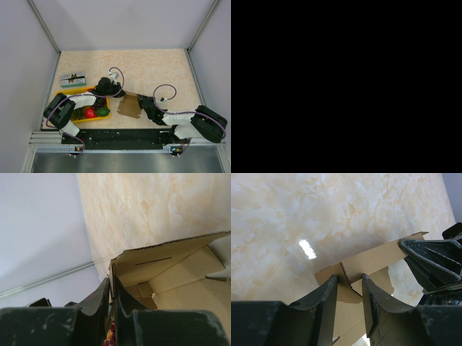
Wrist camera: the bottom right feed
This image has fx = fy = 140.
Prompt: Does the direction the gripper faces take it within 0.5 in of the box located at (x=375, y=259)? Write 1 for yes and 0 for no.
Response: 0

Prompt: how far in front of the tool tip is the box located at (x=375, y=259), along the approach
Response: about 0.9 in

